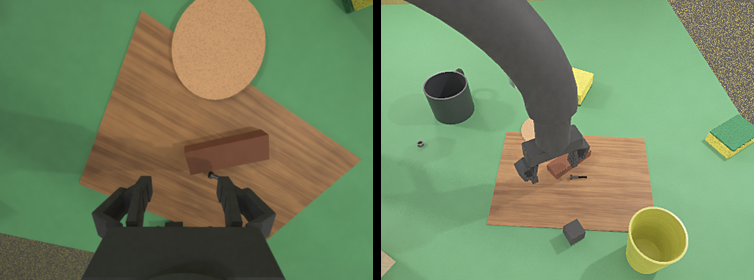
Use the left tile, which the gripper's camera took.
the bolt seen at (212, 175) camera depth (inches): 7.4
the coaster seen at (218, 47) camera depth (inches): 5.5
the surface at (58, 68) camera depth (inches): 5.9
the surface at (278, 39) camera depth (inches): 5.6
